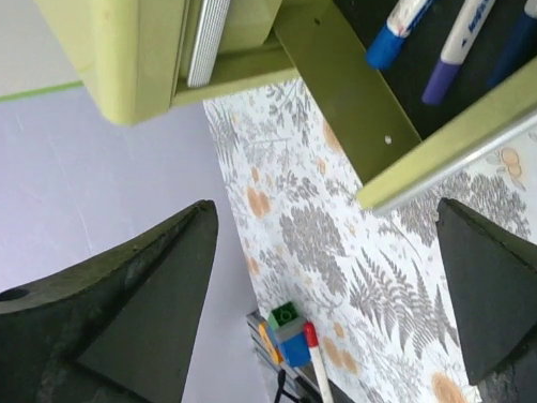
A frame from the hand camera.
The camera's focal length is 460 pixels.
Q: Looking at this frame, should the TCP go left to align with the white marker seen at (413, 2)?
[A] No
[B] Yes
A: [A]
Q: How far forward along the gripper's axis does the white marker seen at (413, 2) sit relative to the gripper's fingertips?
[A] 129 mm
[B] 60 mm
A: [A]
